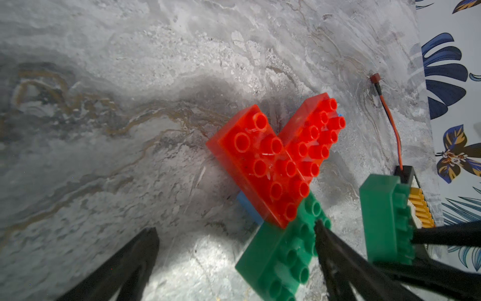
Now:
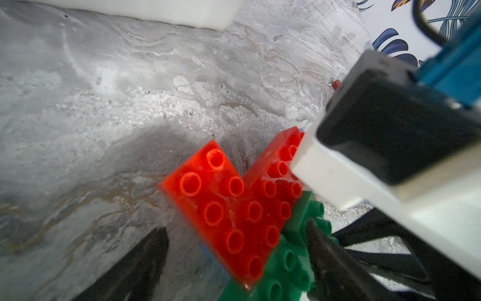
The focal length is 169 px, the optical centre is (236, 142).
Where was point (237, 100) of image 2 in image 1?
[281, 67]
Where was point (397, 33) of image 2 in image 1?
[452, 39]
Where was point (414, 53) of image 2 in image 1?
[466, 65]
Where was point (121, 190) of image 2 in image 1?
[182, 114]
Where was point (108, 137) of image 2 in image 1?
[178, 68]
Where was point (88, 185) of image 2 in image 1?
[160, 102]
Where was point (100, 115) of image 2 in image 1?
[173, 48]
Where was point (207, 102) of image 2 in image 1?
[256, 61]
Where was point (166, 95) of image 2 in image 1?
[224, 46]
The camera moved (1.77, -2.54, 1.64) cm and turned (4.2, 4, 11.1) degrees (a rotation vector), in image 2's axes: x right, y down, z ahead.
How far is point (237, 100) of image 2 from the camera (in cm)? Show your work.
In image 1: (281, 67)
Lens distortion: small, but non-square pixels can throw off triangulation
Depth ≈ 15.0 cm
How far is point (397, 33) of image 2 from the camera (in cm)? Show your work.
In image 1: (452, 39)
Lens distortion: small, but non-square pixels can throw off triangulation
Depth ≈ 45.3 cm
